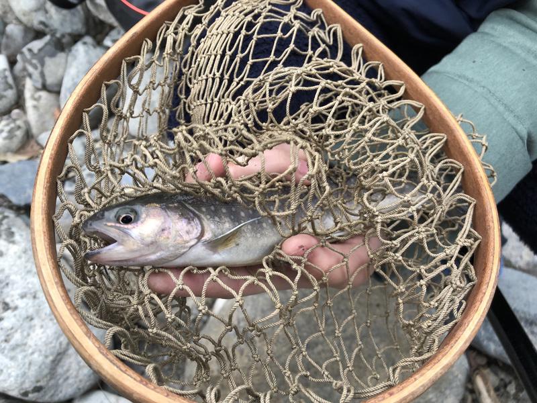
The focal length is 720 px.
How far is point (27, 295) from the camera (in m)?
0.631
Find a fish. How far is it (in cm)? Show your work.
Pixel: (194, 232)
Edge pixels: (87, 234), (420, 202)
Size in pixels = sqrt((420 - 87)^2 + (234 - 202)^2) = 335 px
True size: about 21.5 cm
Depth = focal length * true size / size in pixels = 720 * 21.5 / 335 = 46.2 cm
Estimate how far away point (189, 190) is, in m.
0.468
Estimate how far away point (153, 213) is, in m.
0.456
